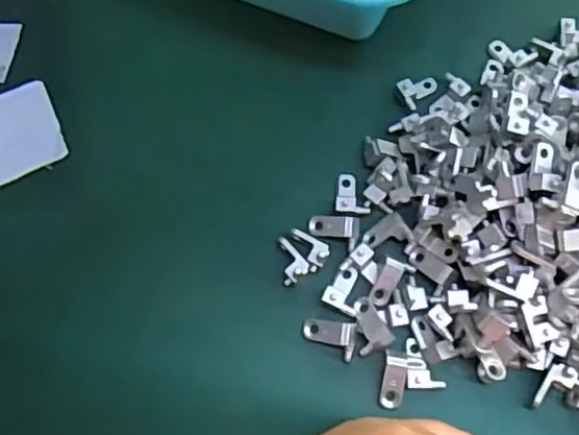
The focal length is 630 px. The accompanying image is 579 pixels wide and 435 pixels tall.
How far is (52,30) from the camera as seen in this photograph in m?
0.358

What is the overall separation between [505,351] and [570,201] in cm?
7.1

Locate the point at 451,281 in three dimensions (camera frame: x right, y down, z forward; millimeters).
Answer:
(75, 30, 291)

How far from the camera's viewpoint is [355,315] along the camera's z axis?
29.1cm

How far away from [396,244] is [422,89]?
0.089 metres

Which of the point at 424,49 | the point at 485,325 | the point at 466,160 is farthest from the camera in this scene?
the point at 424,49

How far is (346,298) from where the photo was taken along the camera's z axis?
0.293 metres

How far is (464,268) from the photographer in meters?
0.290

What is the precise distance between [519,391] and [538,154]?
10.7cm

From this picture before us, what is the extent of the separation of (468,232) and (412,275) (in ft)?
0.113

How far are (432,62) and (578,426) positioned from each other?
19.5 cm

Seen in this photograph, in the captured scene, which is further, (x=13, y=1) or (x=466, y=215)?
(x=13, y=1)

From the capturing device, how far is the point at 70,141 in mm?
332

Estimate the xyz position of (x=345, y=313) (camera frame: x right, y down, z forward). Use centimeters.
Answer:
(2.6, 4.4, 29.0)

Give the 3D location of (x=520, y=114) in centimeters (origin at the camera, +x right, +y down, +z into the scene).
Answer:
(10.9, -4.9, 29.3)

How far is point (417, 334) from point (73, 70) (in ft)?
0.758

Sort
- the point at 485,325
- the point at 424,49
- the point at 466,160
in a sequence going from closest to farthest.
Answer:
1. the point at 485,325
2. the point at 466,160
3. the point at 424,49

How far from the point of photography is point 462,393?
0.282m

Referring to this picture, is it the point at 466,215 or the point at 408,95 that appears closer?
the point at 466,215

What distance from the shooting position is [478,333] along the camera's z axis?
273 mm

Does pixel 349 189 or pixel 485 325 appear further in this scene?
pixel 349 189

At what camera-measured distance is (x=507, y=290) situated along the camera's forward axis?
272mm

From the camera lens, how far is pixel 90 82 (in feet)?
1.145
